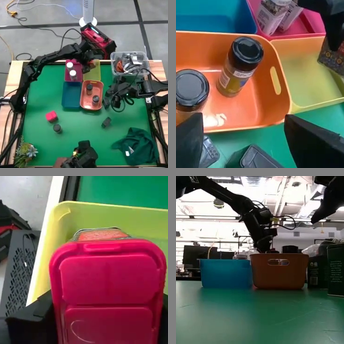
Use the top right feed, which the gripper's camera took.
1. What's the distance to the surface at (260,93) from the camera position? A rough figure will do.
33 cm.
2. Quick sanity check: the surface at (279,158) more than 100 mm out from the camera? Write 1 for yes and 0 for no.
1
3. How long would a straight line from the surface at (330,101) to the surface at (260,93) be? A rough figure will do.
12 cm.
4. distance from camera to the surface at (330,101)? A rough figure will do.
33 cm.
